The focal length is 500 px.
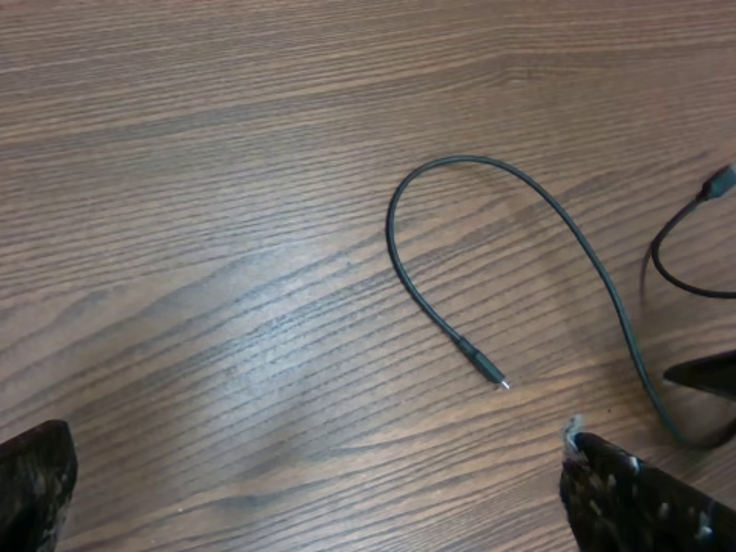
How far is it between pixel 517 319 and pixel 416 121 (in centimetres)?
14.7

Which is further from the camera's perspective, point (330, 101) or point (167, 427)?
point (330, 101)

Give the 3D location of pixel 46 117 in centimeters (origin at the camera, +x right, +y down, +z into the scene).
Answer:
(-18.2, -9.0, 26.7)

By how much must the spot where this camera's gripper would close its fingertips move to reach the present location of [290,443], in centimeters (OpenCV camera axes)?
(-3.5, 6.0, 18.1)

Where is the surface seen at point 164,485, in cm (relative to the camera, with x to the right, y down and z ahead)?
(-10.7, 11.0, 25.3)

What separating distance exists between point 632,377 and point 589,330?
0.044 metres

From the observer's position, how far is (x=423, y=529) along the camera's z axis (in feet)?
0.952

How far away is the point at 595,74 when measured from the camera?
0.392 meters

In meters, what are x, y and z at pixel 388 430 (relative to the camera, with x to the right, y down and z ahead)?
(0.012, 0.091, 0.294)

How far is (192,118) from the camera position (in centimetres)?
29.3

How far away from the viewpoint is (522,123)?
36.3 cm

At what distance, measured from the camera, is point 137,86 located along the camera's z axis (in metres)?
0.286

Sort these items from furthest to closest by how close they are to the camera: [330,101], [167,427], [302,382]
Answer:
[330,101]
[302,382]
[167,427]

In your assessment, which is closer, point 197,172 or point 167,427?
point 167,427

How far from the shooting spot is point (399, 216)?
32.1cm

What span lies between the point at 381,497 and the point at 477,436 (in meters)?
0.070

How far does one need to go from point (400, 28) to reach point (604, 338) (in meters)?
0.254

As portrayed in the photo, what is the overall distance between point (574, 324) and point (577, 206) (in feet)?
0.277

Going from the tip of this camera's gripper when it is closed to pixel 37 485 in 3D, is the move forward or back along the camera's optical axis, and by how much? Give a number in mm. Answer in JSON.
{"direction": "back", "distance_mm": 18}

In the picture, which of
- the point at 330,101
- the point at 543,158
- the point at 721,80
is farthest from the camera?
the point at 721,80

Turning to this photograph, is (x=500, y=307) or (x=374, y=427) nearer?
(x=374, y=427)

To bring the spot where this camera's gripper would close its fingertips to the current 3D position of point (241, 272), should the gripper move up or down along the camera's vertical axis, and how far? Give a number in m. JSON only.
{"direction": "up", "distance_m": 0.036}

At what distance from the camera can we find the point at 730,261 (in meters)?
0.396

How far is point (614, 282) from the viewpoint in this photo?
362mm

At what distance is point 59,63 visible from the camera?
27.5 cm

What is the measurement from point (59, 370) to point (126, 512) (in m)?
0.082

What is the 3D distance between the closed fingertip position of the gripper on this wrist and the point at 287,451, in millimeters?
195
